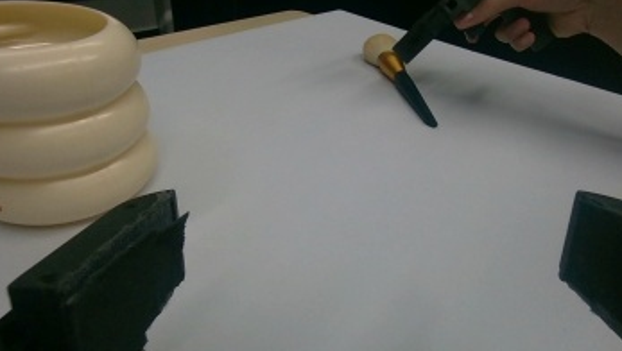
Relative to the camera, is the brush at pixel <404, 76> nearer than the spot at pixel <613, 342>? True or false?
false
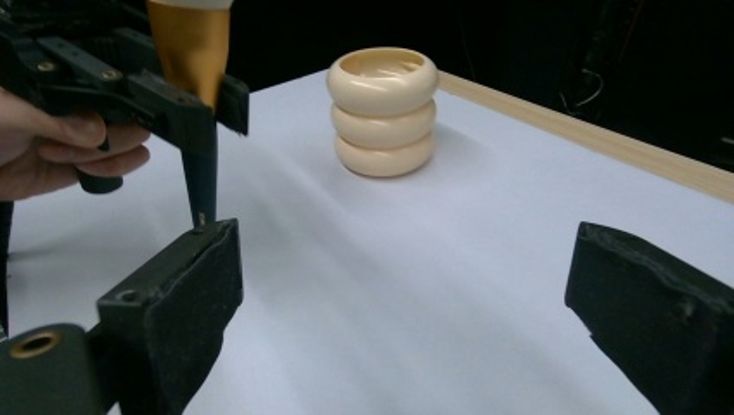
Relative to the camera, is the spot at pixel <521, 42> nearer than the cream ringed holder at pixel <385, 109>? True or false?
false
